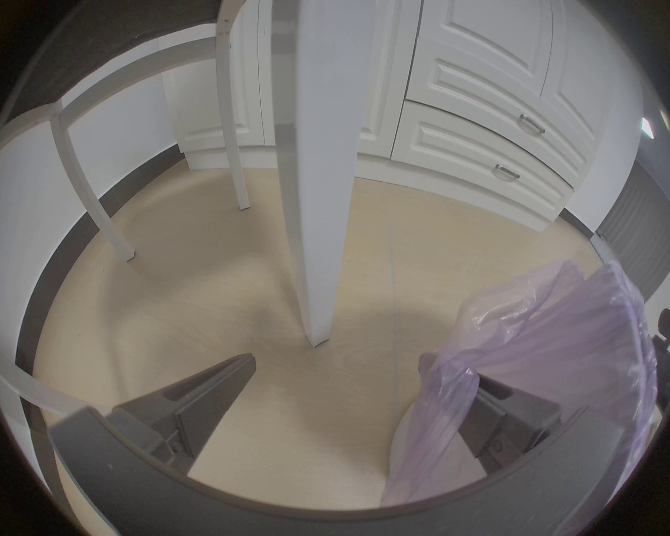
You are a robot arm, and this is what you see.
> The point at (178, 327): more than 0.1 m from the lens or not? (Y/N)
Y
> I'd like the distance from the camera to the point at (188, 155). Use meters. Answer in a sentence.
Measured from the camera, the point at (188, 155) is 0.525 m away.
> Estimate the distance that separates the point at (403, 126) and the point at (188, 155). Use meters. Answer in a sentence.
Between the point at (403, 126) and the point at (188, 155), the distance is 0.785 m.
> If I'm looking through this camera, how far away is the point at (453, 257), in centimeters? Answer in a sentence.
Looking through the camera, the point at (453, 257) is about 36.3 cm away.
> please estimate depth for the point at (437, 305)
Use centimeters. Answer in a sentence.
Seen from the camera, the point at (437, 305) lies at a depth of 28.6 cm.
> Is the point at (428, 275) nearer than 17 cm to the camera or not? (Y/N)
N
